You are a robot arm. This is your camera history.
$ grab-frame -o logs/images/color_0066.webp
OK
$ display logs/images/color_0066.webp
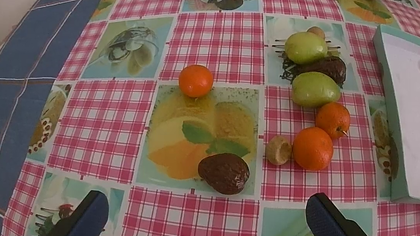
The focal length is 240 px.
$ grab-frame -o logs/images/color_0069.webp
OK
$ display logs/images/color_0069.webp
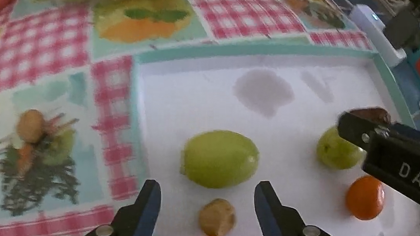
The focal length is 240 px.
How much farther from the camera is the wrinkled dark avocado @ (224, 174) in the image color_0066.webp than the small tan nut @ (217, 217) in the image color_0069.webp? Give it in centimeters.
4.7 cm.
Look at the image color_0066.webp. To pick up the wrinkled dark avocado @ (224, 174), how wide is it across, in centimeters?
~4.1 cm.
